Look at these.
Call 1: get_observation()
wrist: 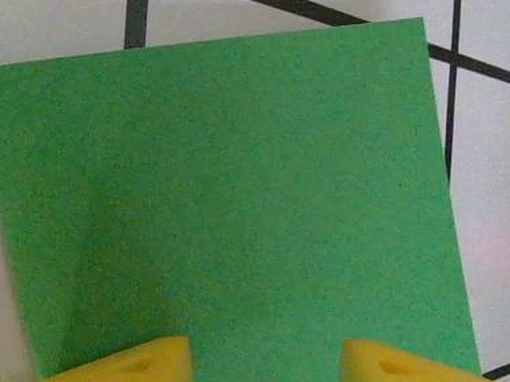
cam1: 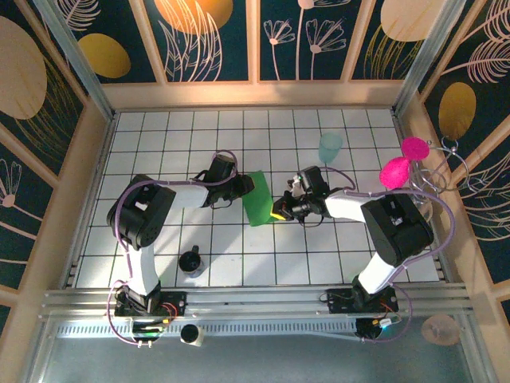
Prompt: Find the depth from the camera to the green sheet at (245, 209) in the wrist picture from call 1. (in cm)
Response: 10.1 cm

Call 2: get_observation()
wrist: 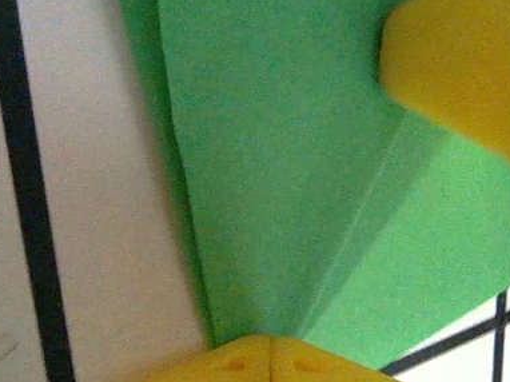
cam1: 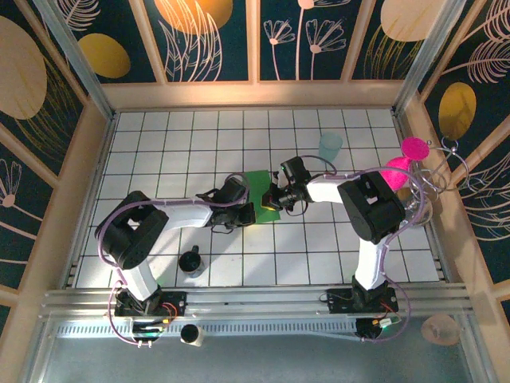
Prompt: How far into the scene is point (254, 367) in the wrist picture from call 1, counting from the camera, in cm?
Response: 10.4 cm

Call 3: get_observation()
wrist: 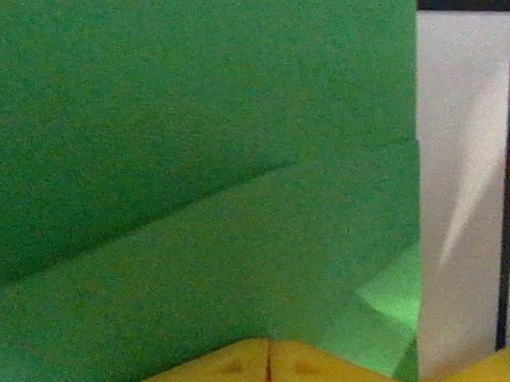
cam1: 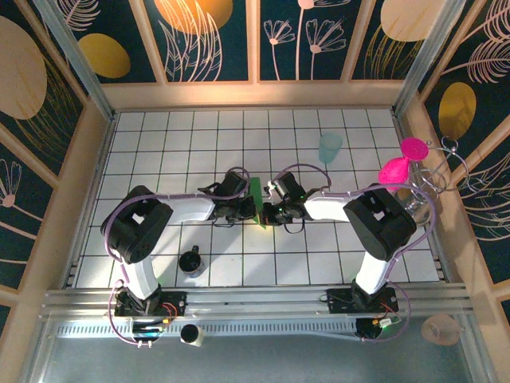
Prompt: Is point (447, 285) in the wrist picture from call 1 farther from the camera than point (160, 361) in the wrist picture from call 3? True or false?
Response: true

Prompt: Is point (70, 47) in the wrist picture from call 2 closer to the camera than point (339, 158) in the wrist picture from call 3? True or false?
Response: true

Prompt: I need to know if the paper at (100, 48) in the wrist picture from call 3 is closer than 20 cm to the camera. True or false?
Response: true

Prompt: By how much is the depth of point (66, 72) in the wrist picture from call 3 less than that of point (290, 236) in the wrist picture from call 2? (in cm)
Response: 2.3 cm

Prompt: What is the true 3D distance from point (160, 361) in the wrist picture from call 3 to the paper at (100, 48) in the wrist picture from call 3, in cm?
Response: 4.8 cm

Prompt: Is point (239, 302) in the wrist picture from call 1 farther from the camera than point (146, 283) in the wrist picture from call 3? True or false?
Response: true

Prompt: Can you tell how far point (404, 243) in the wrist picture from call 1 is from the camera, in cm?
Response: 12.1 cm

